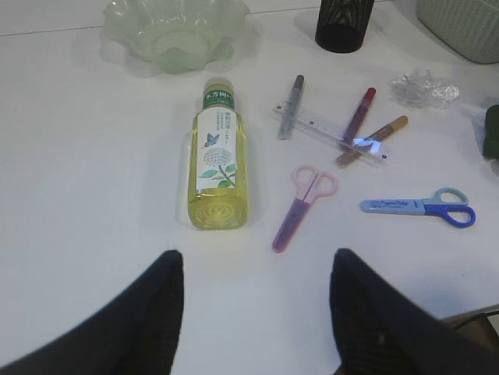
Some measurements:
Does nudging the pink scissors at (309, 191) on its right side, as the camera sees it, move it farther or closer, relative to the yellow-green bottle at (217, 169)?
closer
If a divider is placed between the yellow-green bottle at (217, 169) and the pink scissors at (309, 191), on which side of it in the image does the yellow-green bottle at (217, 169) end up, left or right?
left
